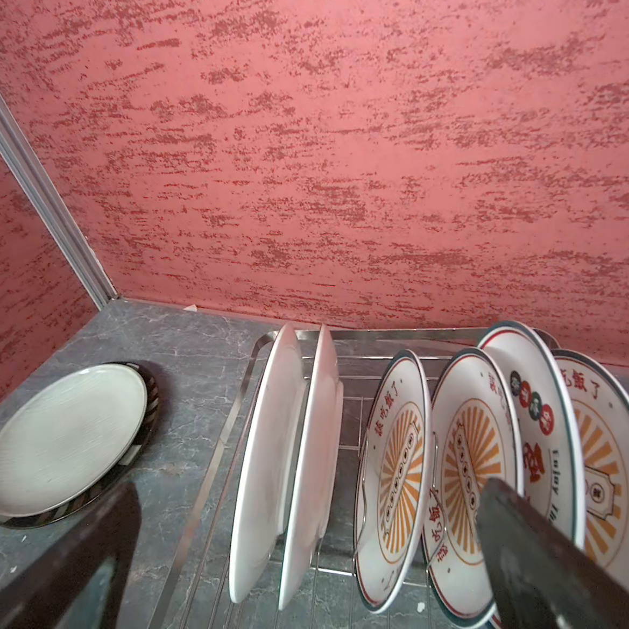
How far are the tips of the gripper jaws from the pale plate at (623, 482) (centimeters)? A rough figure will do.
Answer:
roughly 23 cm
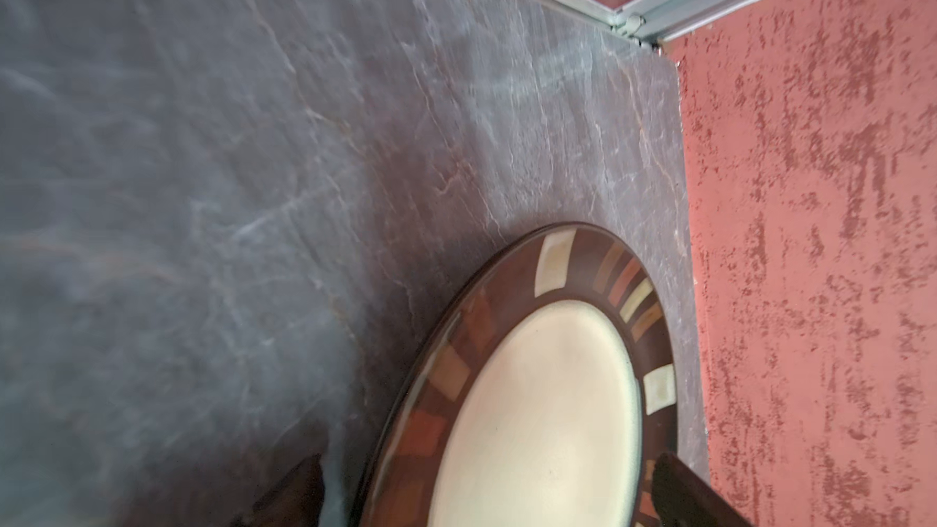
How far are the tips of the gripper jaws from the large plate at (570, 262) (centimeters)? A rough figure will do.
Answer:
roughly 9 cm
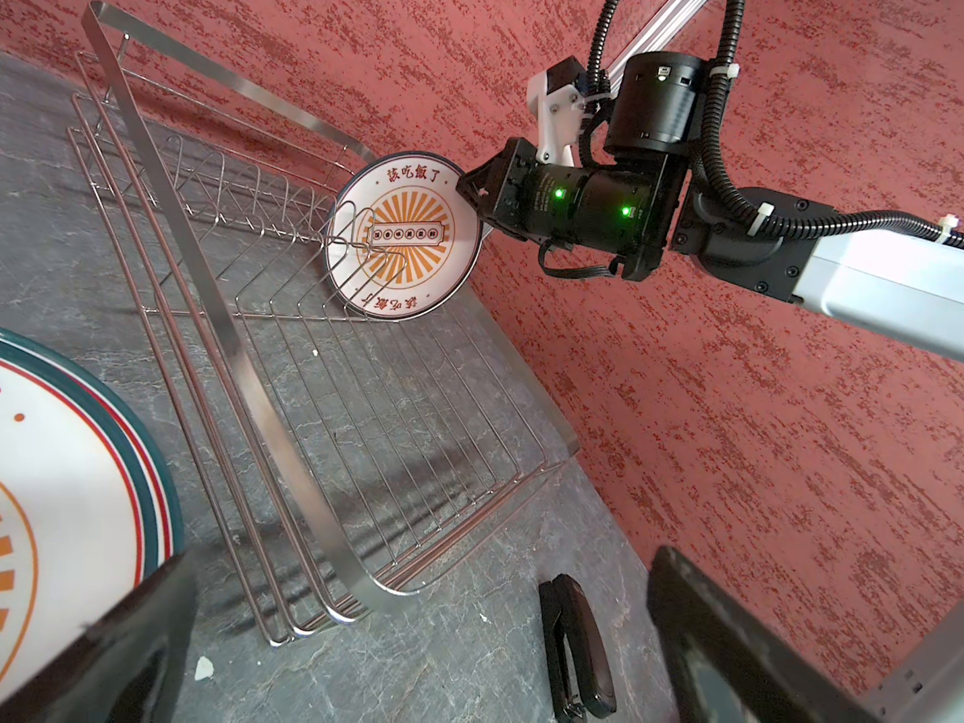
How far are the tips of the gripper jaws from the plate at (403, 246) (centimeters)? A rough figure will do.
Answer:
roughly 41 cm
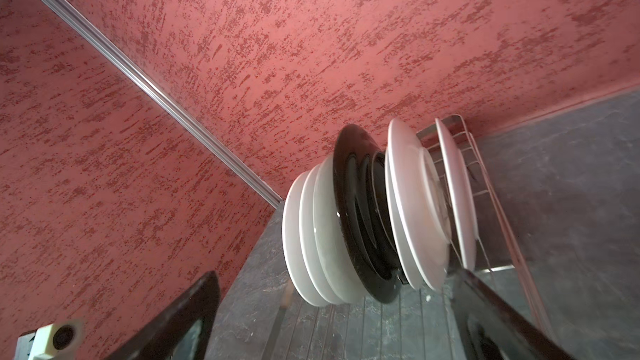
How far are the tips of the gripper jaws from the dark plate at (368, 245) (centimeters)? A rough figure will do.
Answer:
roughly 19 cm
